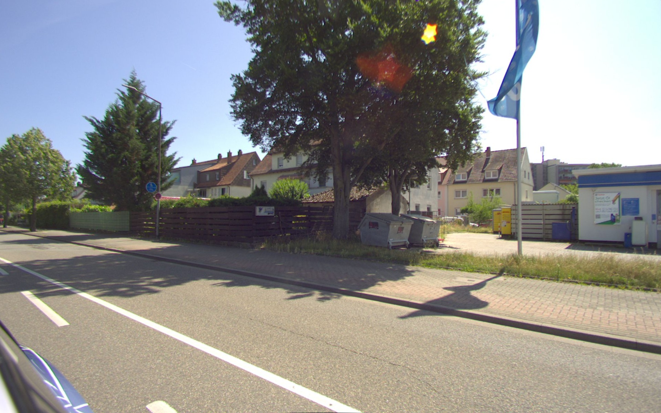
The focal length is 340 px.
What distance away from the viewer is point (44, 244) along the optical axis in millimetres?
19469

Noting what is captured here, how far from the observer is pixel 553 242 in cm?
2154

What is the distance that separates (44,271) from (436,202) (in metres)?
36.3

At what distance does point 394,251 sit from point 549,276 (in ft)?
18.5

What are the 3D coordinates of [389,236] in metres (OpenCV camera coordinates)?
(2.63, 1.27, 14.14)

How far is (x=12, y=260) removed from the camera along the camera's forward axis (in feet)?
39.2

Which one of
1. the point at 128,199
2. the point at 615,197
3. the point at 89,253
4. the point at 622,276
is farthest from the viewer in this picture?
the point at 128,199

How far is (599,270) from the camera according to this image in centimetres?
764

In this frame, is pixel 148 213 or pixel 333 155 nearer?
pixel 333 155

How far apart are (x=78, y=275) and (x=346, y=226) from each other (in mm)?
11104

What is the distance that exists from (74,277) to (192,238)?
10.3 metres

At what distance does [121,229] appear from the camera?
25047mm

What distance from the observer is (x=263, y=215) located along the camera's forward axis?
15.3 meters

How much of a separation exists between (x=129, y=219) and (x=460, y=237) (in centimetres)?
2417

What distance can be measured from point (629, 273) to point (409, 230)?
840cm

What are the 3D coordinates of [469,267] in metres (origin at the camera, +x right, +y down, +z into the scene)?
(3.84, 1.61, 9.16)

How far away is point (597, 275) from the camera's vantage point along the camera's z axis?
7.48 meters

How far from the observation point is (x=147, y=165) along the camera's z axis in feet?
78.0

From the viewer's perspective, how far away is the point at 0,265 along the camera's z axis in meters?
10.5

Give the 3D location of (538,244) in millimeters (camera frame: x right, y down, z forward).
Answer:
(12542, 2268, 20191)

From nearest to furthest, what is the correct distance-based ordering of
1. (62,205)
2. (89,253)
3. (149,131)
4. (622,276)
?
1. (622,276)
2. (89,253)
3. (149,131)
4. (62,205)

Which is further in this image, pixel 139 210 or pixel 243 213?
pixel 139 210

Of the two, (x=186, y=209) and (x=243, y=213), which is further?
(x=186, y=209)
